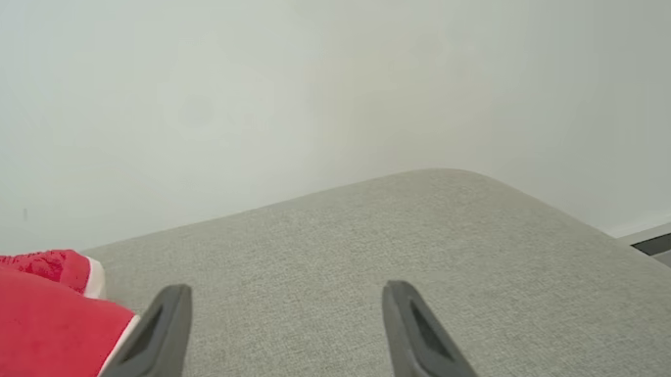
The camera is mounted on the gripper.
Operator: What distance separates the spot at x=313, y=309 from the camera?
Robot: Its depth is about 0.284 meters.
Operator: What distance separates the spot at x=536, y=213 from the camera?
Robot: Its depth is about 0.394 meters.
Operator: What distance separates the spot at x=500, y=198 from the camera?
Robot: Its depth is about 0.428 meters.
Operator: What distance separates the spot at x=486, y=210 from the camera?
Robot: Its depth is about 0.406 meters.
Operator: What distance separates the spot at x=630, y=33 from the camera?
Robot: Its depth is about 0.693 meters.
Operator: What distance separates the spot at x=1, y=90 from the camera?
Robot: Its depth is about 0.498 meters.
